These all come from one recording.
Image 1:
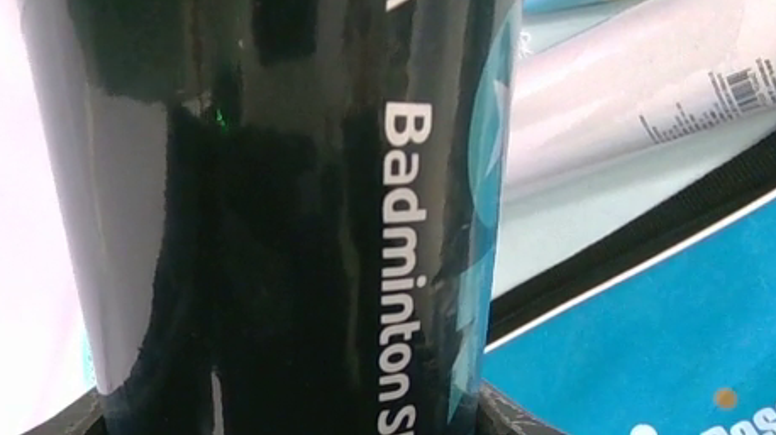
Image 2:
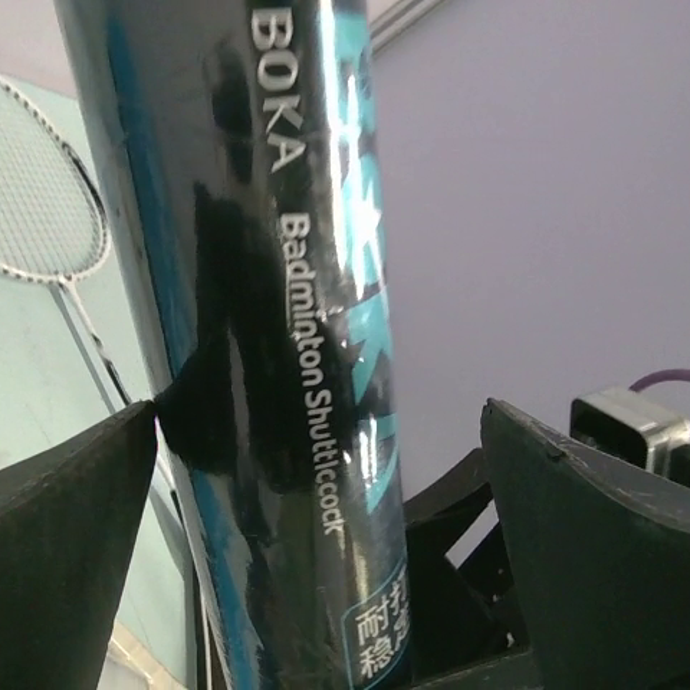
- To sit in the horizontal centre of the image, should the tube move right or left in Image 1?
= left
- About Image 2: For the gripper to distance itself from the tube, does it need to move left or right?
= right
